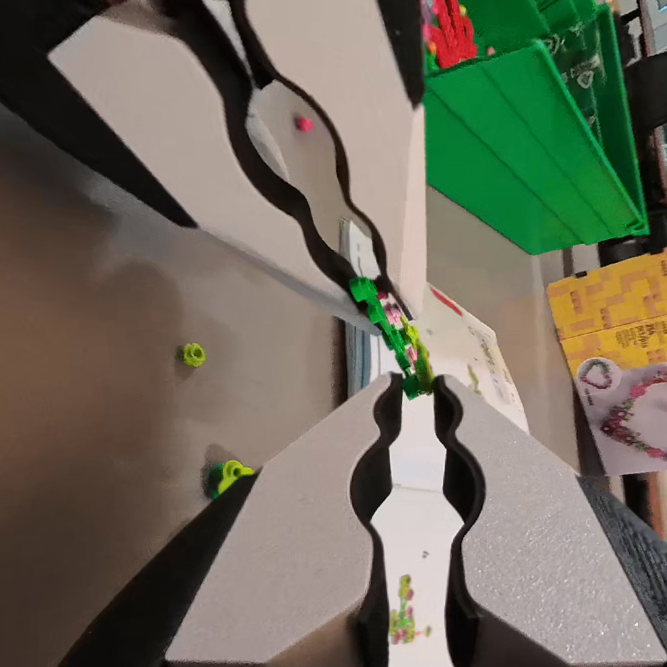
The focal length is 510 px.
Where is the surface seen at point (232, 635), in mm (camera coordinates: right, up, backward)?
(-13, -41, -64)

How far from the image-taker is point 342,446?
10.2 centimetres

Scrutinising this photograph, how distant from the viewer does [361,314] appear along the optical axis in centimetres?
15.8

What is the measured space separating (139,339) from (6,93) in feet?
0.217

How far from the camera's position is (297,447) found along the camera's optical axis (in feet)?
0.341

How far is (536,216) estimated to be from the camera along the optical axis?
39.1cm

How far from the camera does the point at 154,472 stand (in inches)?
6.21

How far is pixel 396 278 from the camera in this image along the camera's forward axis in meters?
0.150

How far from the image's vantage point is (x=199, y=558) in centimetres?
7.8

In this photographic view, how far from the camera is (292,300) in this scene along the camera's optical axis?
0.222m

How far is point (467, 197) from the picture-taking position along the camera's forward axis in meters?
0.365

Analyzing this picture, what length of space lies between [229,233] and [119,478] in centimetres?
7.5

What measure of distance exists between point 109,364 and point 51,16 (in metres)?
0.080

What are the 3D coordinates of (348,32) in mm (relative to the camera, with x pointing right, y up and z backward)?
(5, 59, -117)

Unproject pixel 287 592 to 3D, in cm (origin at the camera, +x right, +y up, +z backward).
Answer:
(-0.7, -3.8, -7.0)
